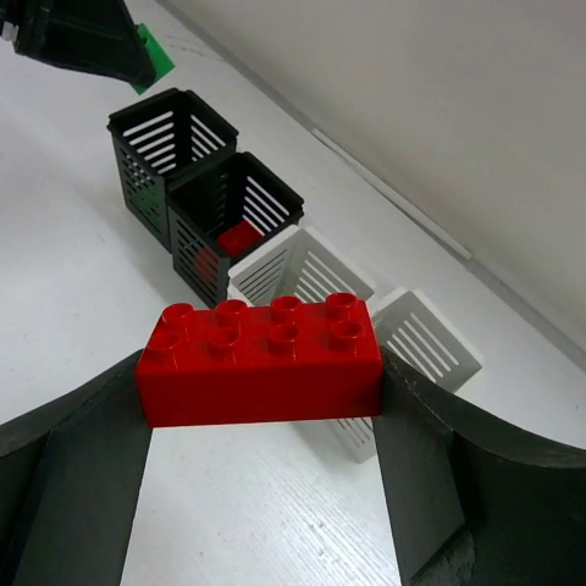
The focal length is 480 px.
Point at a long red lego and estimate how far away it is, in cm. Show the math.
Pixel: (287, 360)
Endpoints: (139, 365), (380, 353)
Span in pixels = √((380 − 139)² + (365 − 353)²) = 241 px
Physical span ≈ 6.4 cm
Depth = focal length × physical span / span in pixels = 480 × 6.4 / 241 = 12.7 cm
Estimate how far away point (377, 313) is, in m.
0.34
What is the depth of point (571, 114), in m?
0.38
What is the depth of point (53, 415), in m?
0.09
